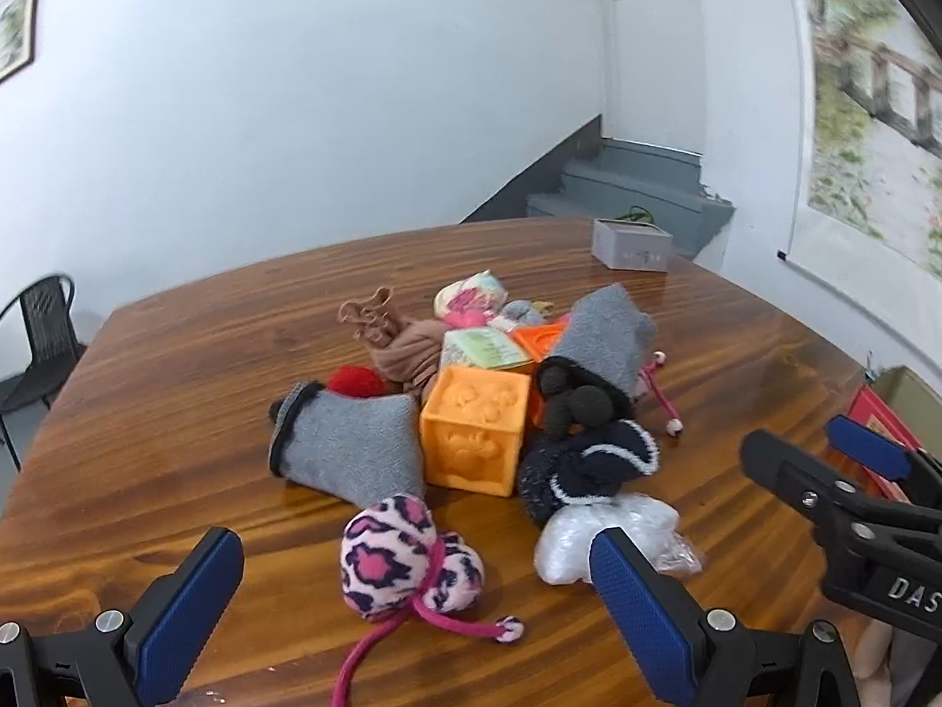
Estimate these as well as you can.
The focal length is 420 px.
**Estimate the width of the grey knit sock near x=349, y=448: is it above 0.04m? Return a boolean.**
true

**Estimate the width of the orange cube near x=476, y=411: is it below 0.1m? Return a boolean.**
true

